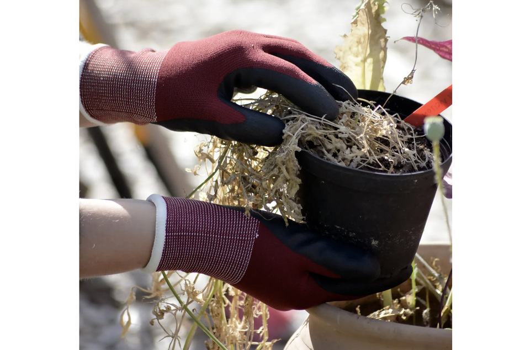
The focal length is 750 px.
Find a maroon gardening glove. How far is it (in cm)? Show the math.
Location: (210, 85)
Edge pixels: (80, 88), (351, 83)
Span in the image = √((351 − 80)² + (88 − 83)²) = 271 px
True span ≈ 21.6 cm
Distance = focal length × true span ÷ span in the image = 750 × 21.6 ÷ 271 = 59.8 cm
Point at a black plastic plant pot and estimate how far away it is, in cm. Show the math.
Location: (372, 197)
Edge pixels: (321, 232), (451, 144)
Span in the image = √((451 − 321)² + (232 − 144)²) = 157 px
True span ≈ 12.1 cm
Distance = focal length × true span ÷ span in the image = 750 × 12.1 ÷ 157 = 57.8 cm
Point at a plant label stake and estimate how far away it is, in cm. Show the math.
Location: (431, 107)
Edge pixels: (408, 123), (451, 93)
Span in the image = √((451 − 408)² + (123 − 93)²) = 52 px
True span ≈ 4.1 cm
Distance = focal length × true span ÷ span in the image = 750 × 4.1 ÷ 52 = 59.1 cm
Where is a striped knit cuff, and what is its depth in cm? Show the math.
Location: (201, 238)
Edge pixels: (156, 228), (252, 249)
Span in the image = √((252 − 156)² + (249 − 228)²) = 98 px
True span ≈ 7.6 cm
Distance = focal length × true span ÷ span in the image = 750 × 7.6 ÷ 98 = 58.2 cm
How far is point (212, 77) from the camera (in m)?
0.582
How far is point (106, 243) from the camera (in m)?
0.557
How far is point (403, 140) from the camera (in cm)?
58.7
